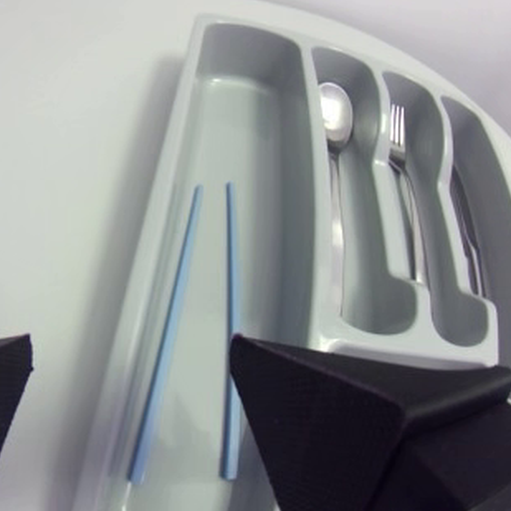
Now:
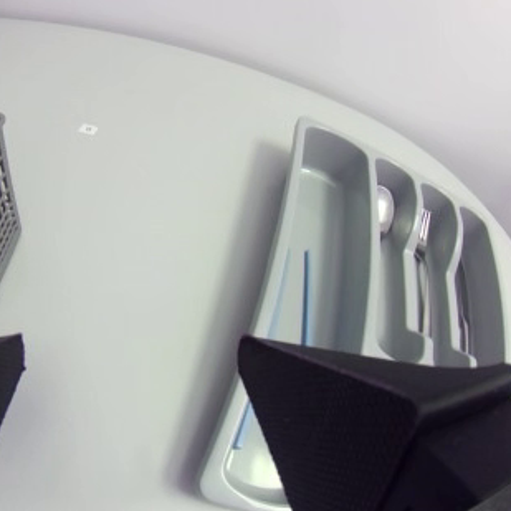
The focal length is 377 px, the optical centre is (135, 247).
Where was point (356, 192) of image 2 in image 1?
[293, 96]
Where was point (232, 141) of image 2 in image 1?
[123, 66]
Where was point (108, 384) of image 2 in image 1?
out of view
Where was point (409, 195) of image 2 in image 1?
[369, 89]
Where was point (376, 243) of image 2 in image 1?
[321, 158]
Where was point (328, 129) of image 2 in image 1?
[240, 23]
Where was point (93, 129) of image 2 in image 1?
out of view
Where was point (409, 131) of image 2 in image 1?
[362, 23]
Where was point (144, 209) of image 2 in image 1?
[5, 174]
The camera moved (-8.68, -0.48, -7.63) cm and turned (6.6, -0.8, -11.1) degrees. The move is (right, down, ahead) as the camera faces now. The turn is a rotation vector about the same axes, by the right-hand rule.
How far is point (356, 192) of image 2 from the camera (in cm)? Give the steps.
Same point in image 1: (293, 96)
Lens distortion: too large to triangulate
Depth by eye ≈ 33.1 cm
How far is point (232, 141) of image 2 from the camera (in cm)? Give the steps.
Same point in image 1: (123, 66)
Lens distortion: too large to triangulate
Depth by eye ≈ 40.2 cm
